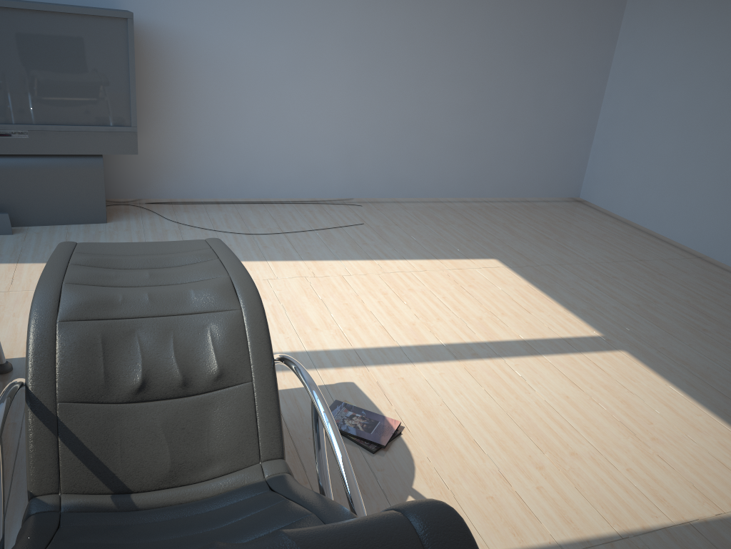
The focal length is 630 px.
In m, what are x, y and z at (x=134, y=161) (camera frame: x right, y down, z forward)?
(-1.81, -0.88, 4.97)

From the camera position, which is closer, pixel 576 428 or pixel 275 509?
pixel 275 509

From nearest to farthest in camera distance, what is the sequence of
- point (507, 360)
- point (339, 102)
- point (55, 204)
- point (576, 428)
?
point (576, 428) → point (507, 360) → point (55, 204) → point (339, 102)

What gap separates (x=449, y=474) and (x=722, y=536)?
39.4 inches

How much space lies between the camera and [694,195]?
5352 millimetres

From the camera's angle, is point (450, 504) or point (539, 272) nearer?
point (450, 504)

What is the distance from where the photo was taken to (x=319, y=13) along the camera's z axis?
5.01 meters

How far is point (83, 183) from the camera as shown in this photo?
14.6 ft

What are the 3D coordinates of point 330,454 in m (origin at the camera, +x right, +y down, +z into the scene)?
(-0.14, 0.71, 2.50)

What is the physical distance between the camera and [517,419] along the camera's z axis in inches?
113

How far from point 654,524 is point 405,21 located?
4.29m

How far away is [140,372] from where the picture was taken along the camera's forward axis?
189 centimetres

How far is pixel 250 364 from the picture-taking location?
2.00 m

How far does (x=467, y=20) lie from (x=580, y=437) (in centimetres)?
396

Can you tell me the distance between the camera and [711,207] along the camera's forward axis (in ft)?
17.1

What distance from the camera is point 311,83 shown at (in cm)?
521

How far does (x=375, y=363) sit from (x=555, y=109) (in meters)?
4.02

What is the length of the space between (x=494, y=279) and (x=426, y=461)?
2.10 metres

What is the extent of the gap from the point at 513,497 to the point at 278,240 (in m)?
2.79

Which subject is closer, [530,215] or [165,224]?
[165,224]

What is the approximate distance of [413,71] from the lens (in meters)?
5.48

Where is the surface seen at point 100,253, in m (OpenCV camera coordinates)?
(-0.99, -0.08, 2.37)

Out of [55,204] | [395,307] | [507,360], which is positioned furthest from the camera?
[55,204]
